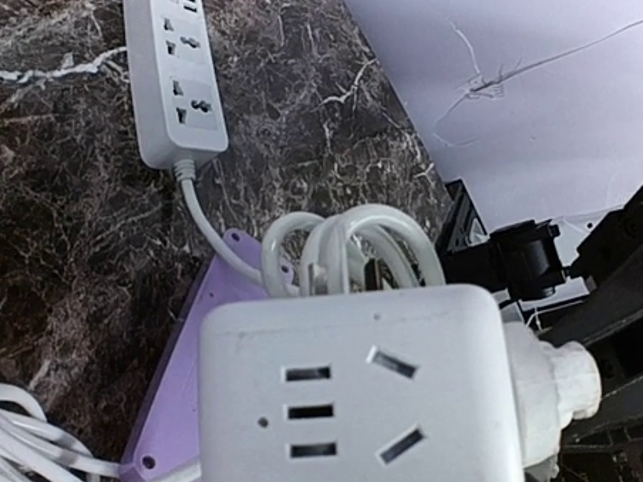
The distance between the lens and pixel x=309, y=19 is 507 mm.
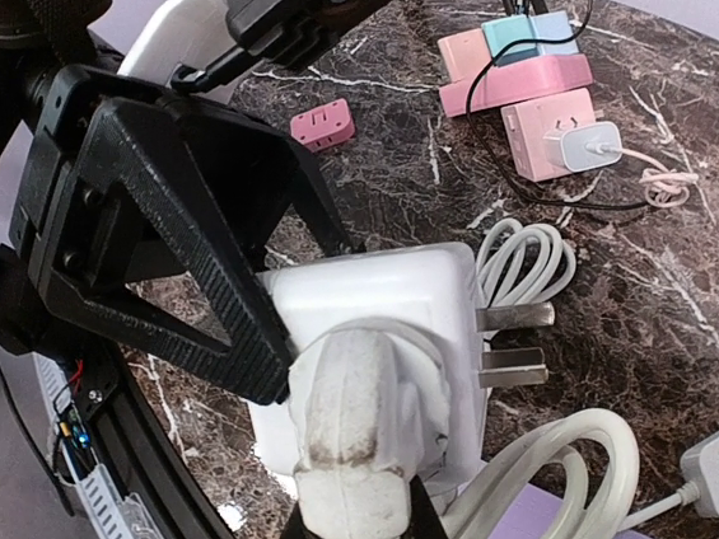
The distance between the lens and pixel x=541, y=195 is 329 mm.
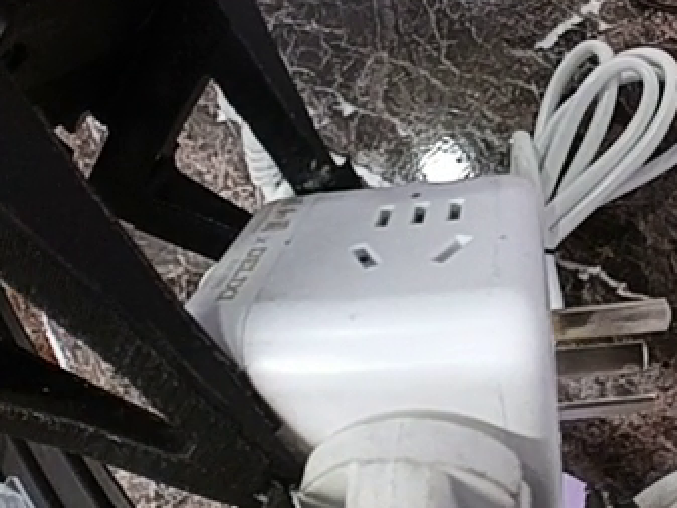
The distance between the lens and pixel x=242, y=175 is 343 mm.
